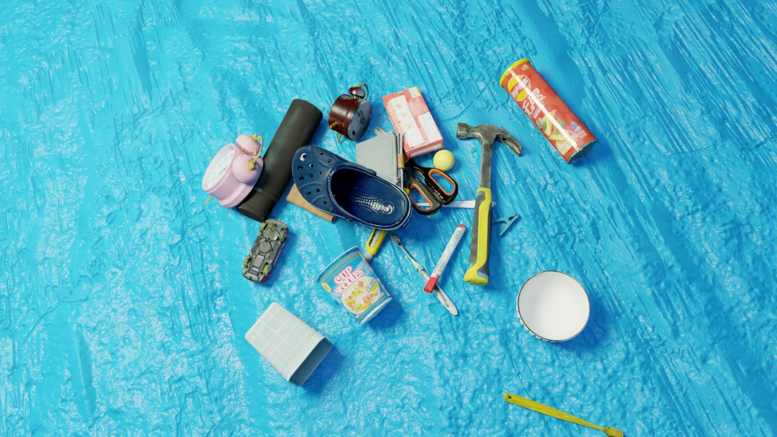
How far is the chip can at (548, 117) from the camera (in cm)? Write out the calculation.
Edges: (510, 66), (586, 154)
True size across the view ≈ 22.2 cm
Size in the image = √((586 − 510)² + (154 − 66)²) = 116 px
Focal length ≈ 560 px
Distance = focal length × true size / size in the image = 560 × 22.2 / 116 = 107.2 cm
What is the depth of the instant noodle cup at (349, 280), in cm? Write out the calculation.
Edges: (333, 261), (381, 310)
True size across the view ≈ 11.9 cm
Size in the image = √((381 − 333)² + (310 − 261)²) = 69 px
Distance = focal length × true size / size in the image = 560 × 11.9 / 69 = 96.6 cm
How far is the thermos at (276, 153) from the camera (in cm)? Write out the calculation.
Edges: (310, 102), (249, 217)
True size across the view ≈ 25.0 cm
Size in the image = √((310 − 249)² + (217 − 102)²) = 130 px
Distance = focal length × true size / size in the image = 560 × 25.0 / 130 = 107.7 cm
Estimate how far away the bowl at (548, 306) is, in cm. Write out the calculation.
Edges: (516, 306), (590, 306)
True size across the view ≈ 12.4 cm
Size in the image = 590 − 516 = 74 px
Distance = focal length × true size / size in the image = 560 × 12.4 / 74 = 93.8 cm
